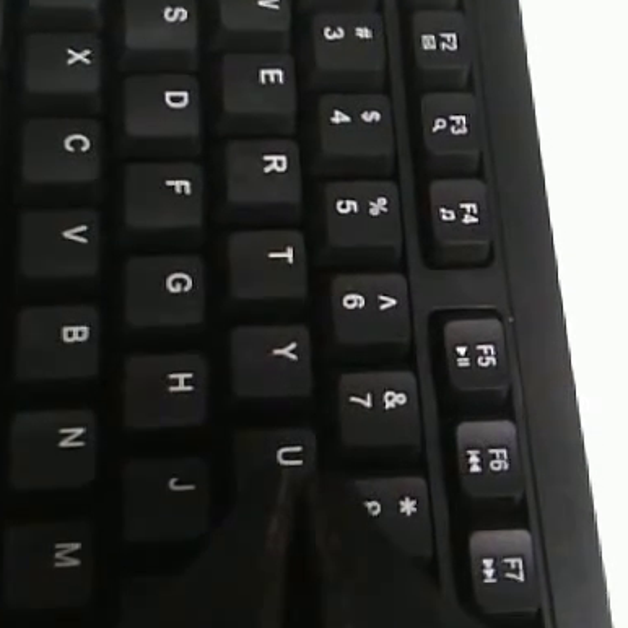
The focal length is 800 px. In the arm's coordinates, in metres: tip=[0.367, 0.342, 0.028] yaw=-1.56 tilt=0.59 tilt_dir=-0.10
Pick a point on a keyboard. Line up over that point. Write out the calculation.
Keyboard: at (157, 251)
Where the gripper would land: (288, 562)
Gap right in the image: about -0.025 m
Gap up in the image: about 0.056 m
Image right, in the arm's axes = (cos(yaw), sin(yaw)) = (cos(-1.56), sin(-1.56)) = (0.011, -1.000)
Image up, in the arm's axes = (-sin(yaw), cos(yaw)) = (1.000, 0.011)
Move = gap right * image right + gap up * image up = -0.025 * (0.011, -1.000) + 0.056 * (1.000, 0.011) = (0.056, 0.026) m
New position = tip + move = (0.367, 0.342) + (0.056, 0.026) = (0.423, 0.368) m
Length of the move = sqrt(0.056^2 + 0.026^2) = 0.062 m
Lined up before the move (within 0.02 m)? 0.062 >= 0.02, so no
